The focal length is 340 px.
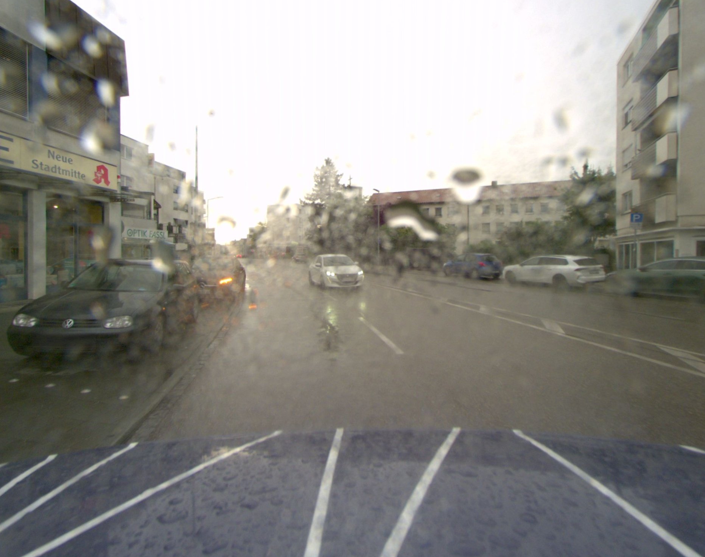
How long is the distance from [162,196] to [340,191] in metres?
29.8

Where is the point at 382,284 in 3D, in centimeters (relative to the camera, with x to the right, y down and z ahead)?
(133, 23, 1592)

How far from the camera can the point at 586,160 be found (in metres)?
30.2

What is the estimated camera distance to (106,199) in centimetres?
1124

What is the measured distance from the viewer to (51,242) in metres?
11.0

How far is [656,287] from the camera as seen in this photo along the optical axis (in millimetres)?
11923

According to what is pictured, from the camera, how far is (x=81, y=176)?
1011 cm

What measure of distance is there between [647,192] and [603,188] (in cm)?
1053

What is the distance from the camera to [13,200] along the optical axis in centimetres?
991

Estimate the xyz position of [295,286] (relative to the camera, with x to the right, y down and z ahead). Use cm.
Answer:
(-276, 35, 1668)

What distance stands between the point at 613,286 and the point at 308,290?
11709 millimetres

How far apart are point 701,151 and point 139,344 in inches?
845

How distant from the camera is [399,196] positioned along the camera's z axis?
56562 millimetres

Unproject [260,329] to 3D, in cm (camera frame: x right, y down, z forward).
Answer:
(-203, 112, 761)

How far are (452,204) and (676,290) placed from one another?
42690 mm

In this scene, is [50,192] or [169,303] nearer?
[169,303]

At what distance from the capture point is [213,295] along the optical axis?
10.4m

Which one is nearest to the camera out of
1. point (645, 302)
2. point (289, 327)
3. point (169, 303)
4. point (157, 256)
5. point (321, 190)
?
point (169, 303)

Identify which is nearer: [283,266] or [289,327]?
[289,327]

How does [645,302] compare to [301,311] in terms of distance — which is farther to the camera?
[645,302]

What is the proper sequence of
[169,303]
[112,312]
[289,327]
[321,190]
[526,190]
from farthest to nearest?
[321,190] → [526,190] → [289,327] → [169,303] → [112,312]

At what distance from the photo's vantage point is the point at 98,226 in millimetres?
11405

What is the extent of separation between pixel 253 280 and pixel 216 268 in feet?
22.1
